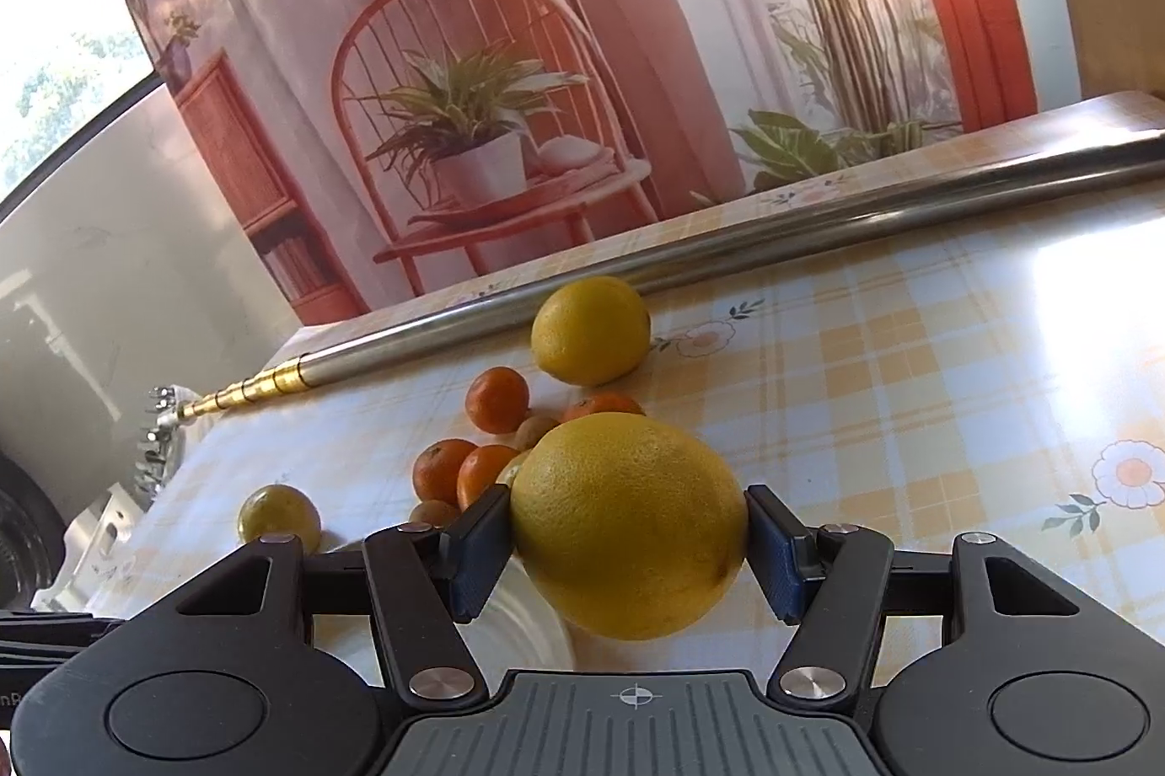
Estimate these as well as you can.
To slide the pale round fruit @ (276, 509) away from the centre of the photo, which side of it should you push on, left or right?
right
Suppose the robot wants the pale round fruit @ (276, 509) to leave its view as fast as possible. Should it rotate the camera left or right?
right
